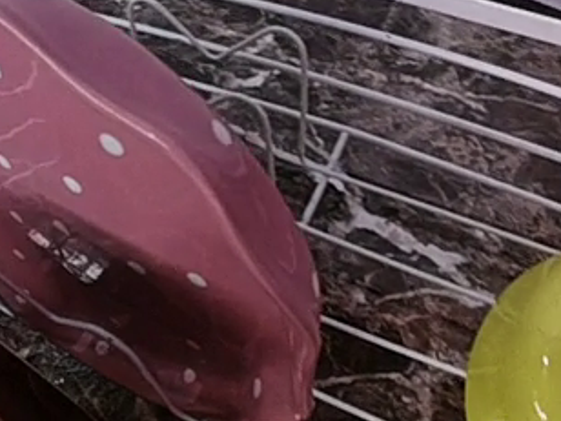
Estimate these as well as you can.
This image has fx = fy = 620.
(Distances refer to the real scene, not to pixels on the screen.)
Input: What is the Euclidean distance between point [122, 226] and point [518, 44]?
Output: 24.6 cm.
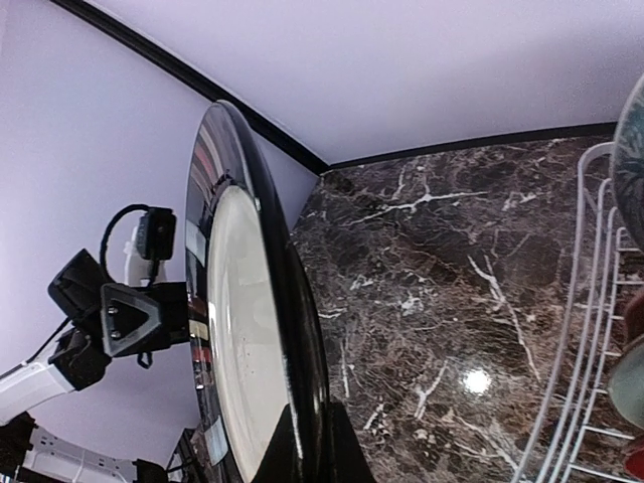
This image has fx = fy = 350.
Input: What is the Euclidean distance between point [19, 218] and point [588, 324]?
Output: 87.7 cm.
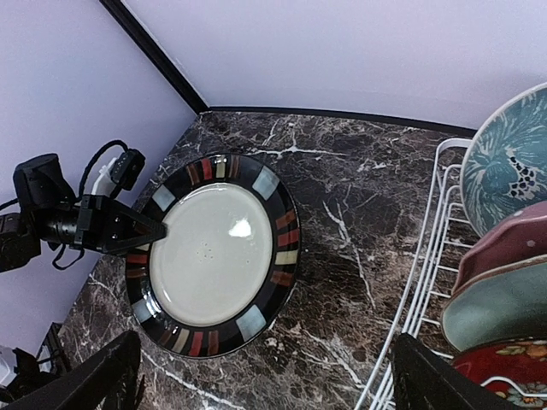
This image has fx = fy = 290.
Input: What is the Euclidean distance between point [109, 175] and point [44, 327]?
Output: 55.7 cm.
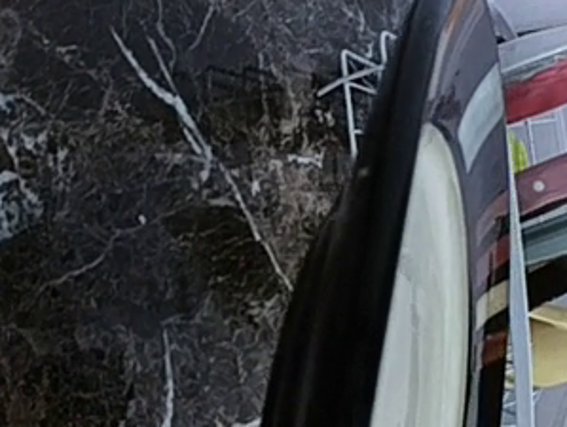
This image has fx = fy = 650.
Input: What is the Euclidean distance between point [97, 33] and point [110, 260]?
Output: 8.9 cm.
